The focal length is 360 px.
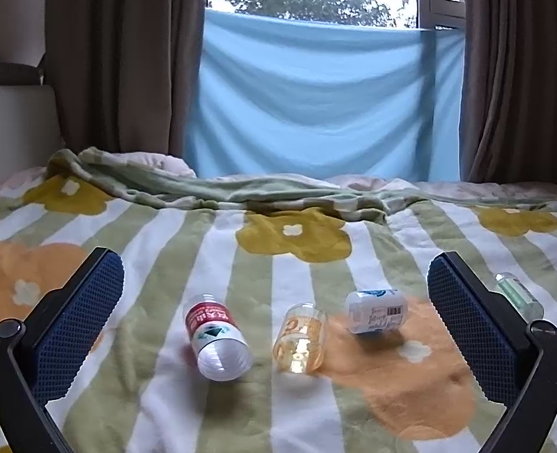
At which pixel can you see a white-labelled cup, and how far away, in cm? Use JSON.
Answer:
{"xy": [375, 310], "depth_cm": 47.3}

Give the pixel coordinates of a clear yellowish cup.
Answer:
(300, 338)

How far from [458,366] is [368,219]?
1.651 ft

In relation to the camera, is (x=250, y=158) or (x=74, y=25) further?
(x=250, y=158)

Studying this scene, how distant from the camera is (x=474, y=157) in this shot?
3.996 ft

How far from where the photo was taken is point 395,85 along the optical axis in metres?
1.27

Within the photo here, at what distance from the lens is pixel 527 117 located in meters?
1.13

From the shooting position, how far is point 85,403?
1.044ft

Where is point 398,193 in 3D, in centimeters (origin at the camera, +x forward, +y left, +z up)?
(95.1, -32.6, 8.2)

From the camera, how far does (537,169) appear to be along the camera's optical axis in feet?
3.96

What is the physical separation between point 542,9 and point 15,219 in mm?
1813

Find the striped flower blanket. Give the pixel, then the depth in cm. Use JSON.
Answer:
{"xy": [277, 435], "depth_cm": 31.8}

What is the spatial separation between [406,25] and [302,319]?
1.29 metres

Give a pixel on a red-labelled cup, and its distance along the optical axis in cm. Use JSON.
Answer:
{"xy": [216, 335], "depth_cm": 38.6}

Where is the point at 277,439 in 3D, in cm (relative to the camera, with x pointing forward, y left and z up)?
(31.3, 0.1, -21.1)

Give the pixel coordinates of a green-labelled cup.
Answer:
(518, 298)

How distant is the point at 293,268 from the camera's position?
26.27 inches

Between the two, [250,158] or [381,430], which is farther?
[250,158]

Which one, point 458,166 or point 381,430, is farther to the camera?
point 458,166

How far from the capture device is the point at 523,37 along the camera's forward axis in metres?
1.01

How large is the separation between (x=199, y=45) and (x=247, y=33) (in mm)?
198

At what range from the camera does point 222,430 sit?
330 millimetres
